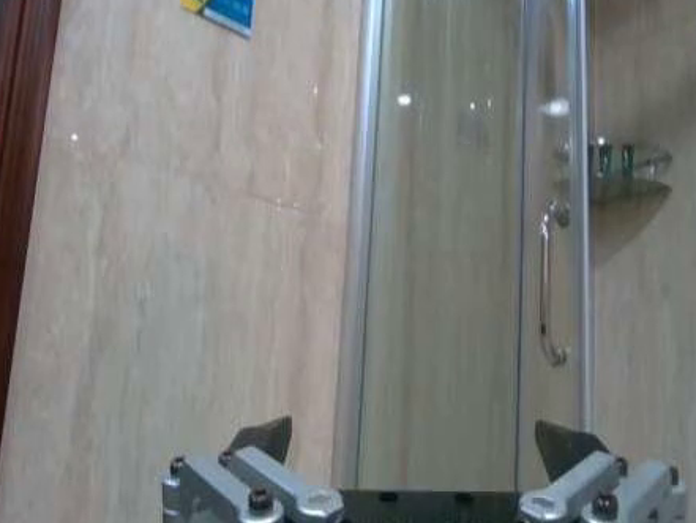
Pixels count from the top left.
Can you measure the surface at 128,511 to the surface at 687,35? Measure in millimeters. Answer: ~1537 mm
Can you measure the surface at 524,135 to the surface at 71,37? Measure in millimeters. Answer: ~667 mm
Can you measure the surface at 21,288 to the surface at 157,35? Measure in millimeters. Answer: ~351 mm
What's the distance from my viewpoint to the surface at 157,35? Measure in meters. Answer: ~0.844 m
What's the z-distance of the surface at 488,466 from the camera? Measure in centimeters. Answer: ~69.0 cm
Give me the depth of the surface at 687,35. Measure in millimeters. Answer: ~1308 mm
